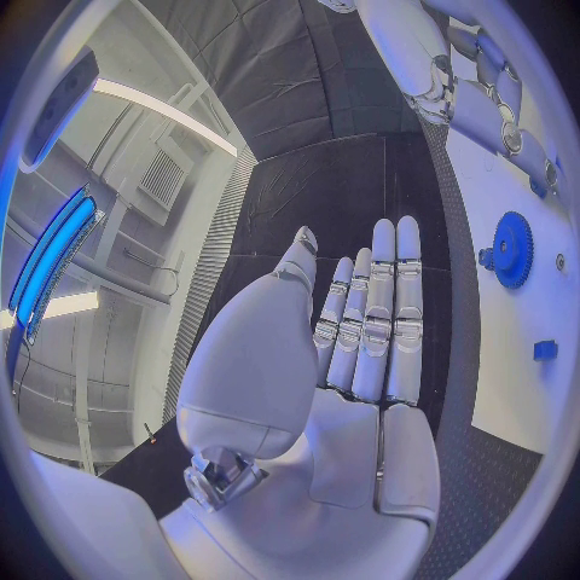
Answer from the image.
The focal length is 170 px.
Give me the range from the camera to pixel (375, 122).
The camera is 29.6 inches from pixel (375, 122).
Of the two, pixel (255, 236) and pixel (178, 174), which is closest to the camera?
It looks like pixel (255, 236) is nearer.
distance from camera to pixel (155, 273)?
Looks like 67.0 inches.
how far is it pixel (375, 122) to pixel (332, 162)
I'd say 15.2 inches.
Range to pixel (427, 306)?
The camera is 21.3 inches from pixel (427, 306).
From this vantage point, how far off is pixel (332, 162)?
Somewhere near 33.6 inches.
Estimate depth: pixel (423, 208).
The depth is 23.4 inches.
